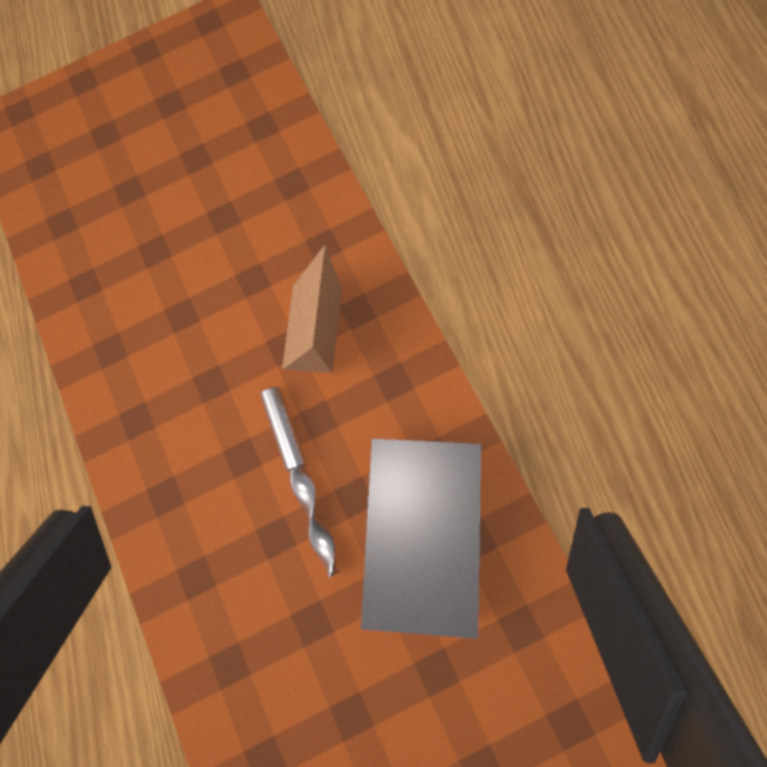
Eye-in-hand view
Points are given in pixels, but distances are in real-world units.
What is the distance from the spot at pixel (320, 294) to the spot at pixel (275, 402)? Approx. 66 millimeters.
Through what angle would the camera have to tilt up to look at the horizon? Approx. 77 degrees.
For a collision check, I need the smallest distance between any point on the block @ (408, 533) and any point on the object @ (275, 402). Approx. 15 millimeters.
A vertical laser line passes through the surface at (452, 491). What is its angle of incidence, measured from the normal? Approx. 0 degrees.
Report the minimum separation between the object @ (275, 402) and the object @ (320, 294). Approx. 11 millimeters.
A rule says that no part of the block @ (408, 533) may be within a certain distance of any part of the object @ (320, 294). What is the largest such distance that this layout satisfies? Approx. 46 millimeters.
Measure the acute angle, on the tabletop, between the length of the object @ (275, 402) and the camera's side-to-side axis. Approx. 68 degrees.
